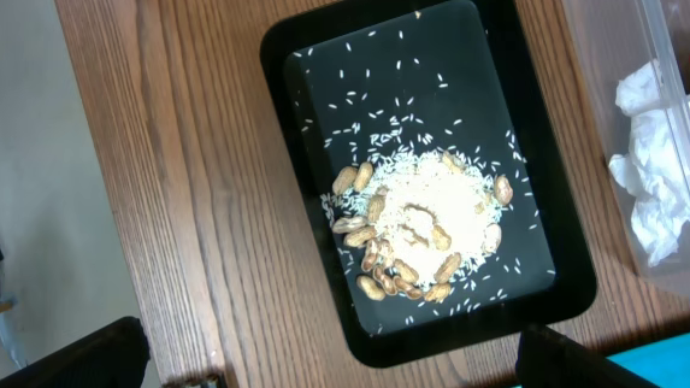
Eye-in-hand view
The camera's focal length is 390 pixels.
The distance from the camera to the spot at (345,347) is 331mm.
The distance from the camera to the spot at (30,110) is 1141mm.
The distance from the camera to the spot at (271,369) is 333mm.
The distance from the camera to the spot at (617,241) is 322mm.
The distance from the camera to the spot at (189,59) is 332mm.
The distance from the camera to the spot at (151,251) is 336mm.
